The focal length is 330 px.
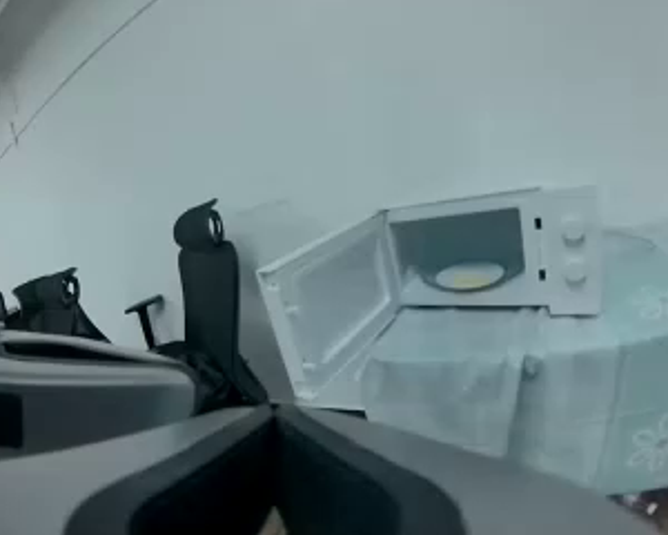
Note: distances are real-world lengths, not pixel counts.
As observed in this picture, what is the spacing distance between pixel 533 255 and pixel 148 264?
157.6 centimetres

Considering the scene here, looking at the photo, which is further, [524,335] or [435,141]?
[435,141]

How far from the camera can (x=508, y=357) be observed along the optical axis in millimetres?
569

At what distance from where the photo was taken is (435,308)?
787mm

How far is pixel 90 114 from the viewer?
53.28 inches

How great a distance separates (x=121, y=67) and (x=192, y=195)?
751 mm

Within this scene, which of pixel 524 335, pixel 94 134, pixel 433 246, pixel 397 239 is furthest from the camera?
pixel 94 134

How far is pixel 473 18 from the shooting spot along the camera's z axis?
2.853 ft

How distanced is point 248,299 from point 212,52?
1028mm

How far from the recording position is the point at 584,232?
52.1 cm

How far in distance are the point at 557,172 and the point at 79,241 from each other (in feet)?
7.626

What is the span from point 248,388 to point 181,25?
144.1cm

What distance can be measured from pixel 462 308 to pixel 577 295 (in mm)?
246

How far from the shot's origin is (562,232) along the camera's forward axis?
1.797 feet

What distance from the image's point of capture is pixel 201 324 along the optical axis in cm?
111.4

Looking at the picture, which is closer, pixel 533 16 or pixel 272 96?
pixel 533 16

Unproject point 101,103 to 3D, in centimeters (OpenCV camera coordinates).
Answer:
(-115.0, -81.6, 131.3)

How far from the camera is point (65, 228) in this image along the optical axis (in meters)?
1.663

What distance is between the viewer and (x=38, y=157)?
5.193 feet

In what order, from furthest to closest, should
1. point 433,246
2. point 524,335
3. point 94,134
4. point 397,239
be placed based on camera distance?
point 94,134
point 433,246
point 397,239
point 524,335

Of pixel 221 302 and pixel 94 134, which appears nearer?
pixel 221 302

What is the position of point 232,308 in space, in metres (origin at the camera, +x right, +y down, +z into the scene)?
(-0.321, 0.136, 1.042)

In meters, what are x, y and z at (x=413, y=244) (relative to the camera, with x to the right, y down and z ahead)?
(0.215, -0.061, 0.913)
